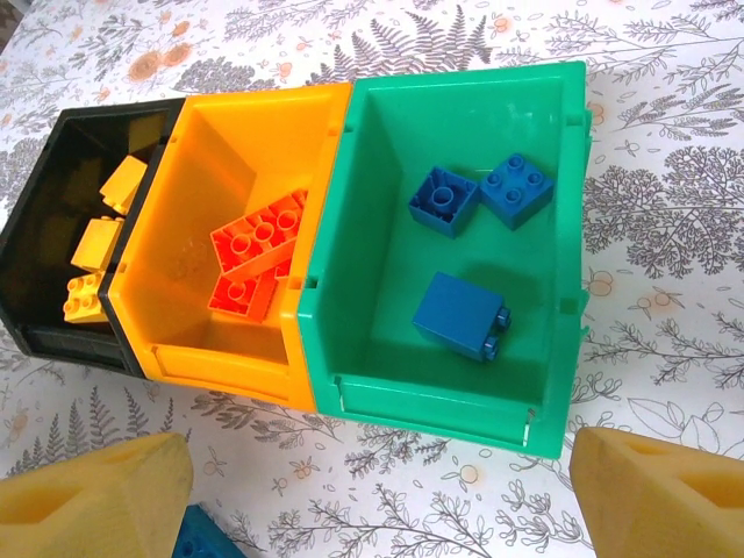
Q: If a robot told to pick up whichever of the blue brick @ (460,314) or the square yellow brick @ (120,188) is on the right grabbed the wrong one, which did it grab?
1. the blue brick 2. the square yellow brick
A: 2
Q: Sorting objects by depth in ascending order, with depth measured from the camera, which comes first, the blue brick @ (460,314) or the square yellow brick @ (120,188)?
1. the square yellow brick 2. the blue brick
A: 2
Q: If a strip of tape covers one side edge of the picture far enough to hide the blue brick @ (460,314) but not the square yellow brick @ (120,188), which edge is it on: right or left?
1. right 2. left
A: 1
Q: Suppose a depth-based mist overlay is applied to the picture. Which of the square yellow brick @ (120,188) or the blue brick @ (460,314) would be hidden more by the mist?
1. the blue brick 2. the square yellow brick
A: 2
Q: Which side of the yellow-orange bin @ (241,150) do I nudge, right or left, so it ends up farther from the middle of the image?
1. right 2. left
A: 1
